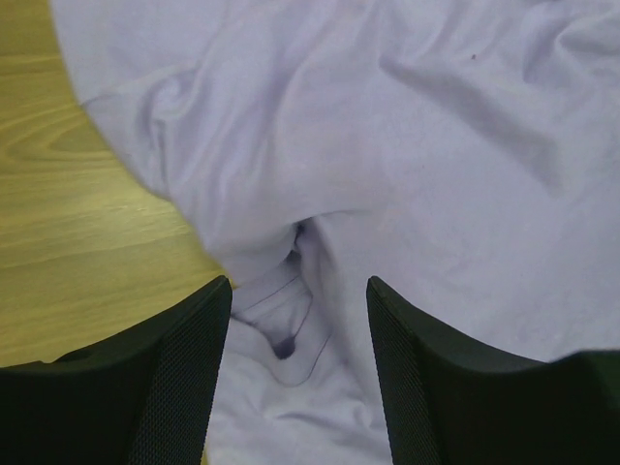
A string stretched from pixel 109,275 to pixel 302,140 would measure 0.142 m.
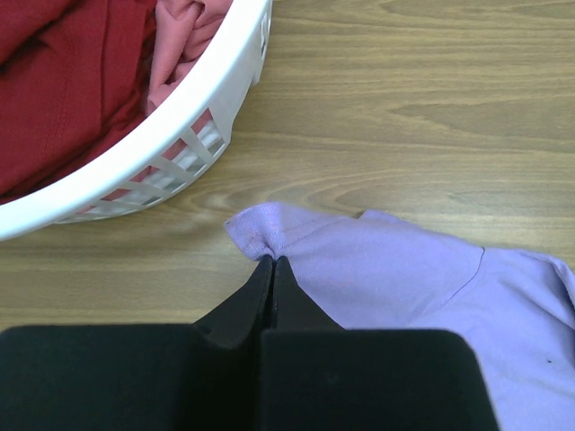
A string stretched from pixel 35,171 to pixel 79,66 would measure 0.058 m.
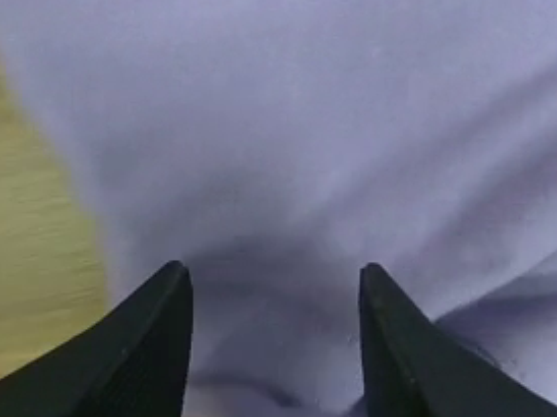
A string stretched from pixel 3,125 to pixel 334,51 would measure 0.069 m.
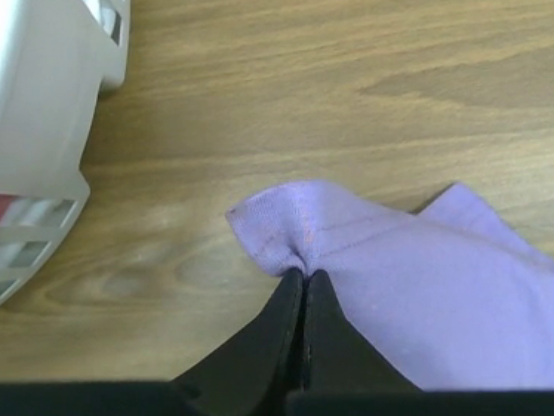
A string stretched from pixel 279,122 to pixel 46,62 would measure 0.124 m.
